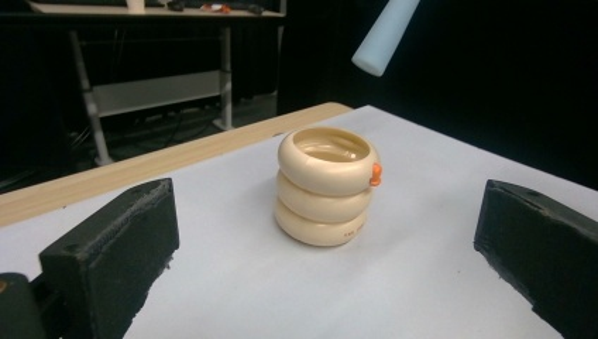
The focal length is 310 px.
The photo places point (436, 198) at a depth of 42.4 cm.
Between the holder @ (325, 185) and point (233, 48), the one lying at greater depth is point (233, 48).
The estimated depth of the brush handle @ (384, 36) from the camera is 25.1 cm.
